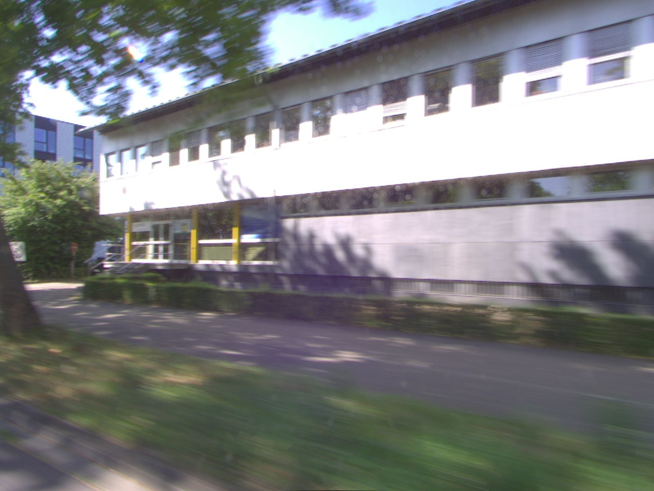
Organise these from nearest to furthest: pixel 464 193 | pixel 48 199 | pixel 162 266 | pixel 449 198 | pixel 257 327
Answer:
pixel 257 327
pixel 464 193
pixel 449 198
pixel 162 266
pixel 48 199

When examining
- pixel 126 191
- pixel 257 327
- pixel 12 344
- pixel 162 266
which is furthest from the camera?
pixel 126 191

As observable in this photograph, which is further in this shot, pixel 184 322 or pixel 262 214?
pixel 262 214

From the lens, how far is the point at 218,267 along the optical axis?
19.0 m

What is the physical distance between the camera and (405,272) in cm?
1369

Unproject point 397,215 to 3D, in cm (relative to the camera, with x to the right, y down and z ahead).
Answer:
(243, -99, 1381)

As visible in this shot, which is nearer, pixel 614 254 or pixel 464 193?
pixel 614 254

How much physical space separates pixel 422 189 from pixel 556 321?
24.4 feet

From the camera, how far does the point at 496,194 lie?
1497 cm

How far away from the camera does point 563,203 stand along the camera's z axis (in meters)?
11.1

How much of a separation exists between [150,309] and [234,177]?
760 cm

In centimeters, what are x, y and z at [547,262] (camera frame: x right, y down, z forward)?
(624, 48, 1126)

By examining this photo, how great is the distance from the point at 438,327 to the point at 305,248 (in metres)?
8.93

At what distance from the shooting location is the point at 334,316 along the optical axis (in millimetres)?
9299

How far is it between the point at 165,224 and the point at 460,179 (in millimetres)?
18249

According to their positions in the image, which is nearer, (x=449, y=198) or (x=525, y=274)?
(x=525, y=274)

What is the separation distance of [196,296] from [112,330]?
3.44 meters

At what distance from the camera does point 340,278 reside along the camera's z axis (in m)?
15.2

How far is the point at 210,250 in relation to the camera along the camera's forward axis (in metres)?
20.0

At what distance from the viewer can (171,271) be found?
21.1 m

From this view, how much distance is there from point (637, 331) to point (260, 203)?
14615 mm

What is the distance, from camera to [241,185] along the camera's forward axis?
17515 mm

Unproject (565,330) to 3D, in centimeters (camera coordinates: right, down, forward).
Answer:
(402, 138, 666)
